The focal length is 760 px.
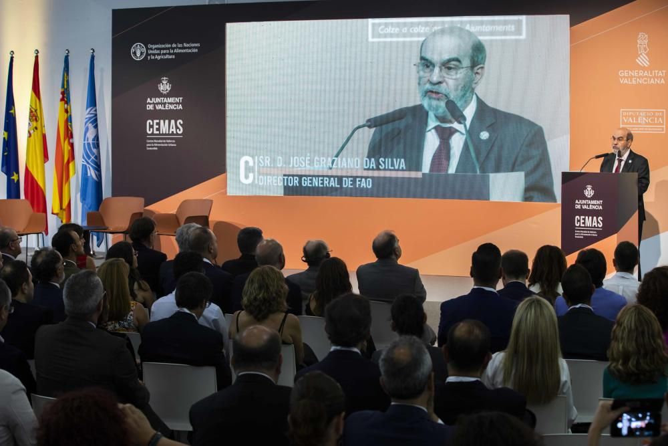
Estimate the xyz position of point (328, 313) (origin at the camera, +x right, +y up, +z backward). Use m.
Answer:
(-0.02, -0.34, -2.87)

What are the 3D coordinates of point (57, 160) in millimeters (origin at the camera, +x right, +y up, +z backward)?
(-3824, 858, -10438)

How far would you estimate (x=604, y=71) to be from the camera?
8.48 meters

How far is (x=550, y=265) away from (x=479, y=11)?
514 cm

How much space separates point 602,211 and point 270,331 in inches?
200

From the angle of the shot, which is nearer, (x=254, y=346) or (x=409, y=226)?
(x=254, y=346)

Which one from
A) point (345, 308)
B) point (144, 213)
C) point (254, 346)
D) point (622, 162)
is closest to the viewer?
point (254, 346)

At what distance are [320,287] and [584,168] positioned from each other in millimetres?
5306

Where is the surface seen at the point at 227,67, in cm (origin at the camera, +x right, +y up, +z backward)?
(-136, 198, -967)

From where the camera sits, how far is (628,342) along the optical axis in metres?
2.77

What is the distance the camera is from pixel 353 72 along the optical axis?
9.23m

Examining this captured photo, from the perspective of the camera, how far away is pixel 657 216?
27.6ft

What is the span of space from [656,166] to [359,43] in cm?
371

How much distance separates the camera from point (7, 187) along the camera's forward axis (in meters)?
10.4

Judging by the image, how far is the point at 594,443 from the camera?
2.12 meters

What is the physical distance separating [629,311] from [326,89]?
6929 millimetres

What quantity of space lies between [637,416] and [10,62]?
10.5 meters

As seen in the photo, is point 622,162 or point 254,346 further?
point 622,162

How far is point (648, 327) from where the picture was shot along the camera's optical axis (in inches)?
109

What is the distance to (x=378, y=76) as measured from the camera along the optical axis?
915 cm

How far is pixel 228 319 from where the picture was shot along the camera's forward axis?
14.6ft

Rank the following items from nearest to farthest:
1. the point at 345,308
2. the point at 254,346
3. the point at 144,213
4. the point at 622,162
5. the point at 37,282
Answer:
1. the point at 254,346
2. the point at 345,308
3. the point at 37,282
4. the point at 622,162
5. the point at 144,213

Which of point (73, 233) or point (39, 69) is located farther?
point (39, 69)
